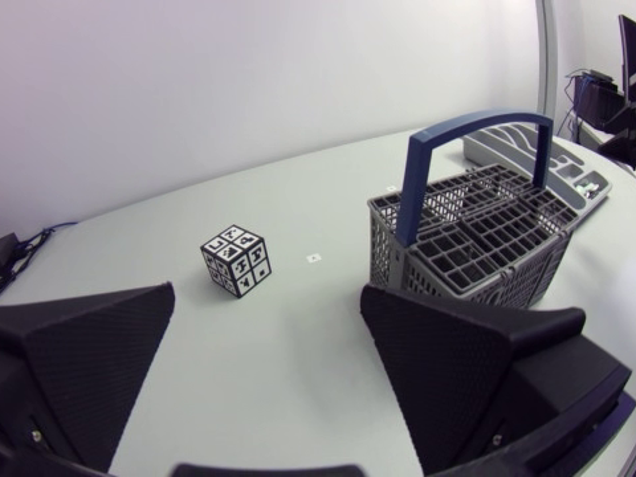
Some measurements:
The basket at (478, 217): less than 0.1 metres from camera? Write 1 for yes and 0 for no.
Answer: 0
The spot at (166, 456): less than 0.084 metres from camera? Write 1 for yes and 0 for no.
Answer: 0
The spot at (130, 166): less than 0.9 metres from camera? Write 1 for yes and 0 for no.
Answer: 1
